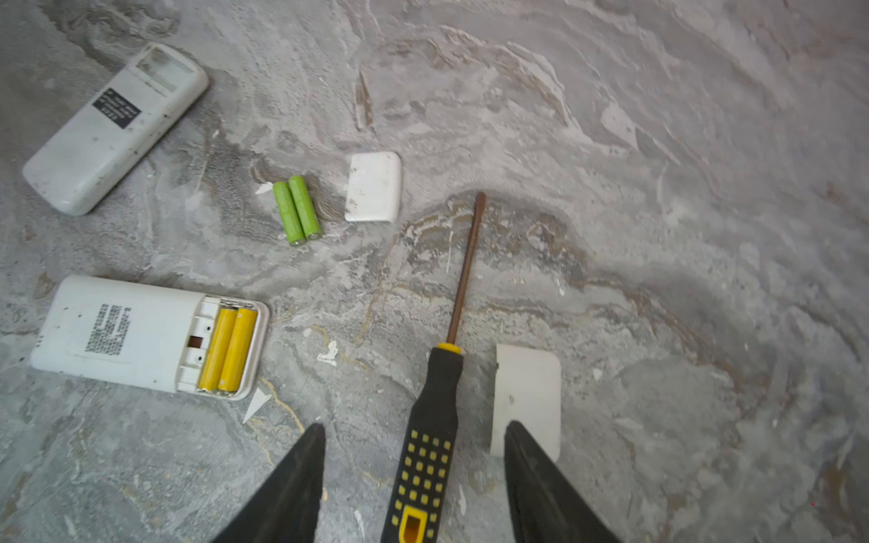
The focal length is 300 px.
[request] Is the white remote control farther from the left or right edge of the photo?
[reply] right
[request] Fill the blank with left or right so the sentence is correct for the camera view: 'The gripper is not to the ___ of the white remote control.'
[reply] left
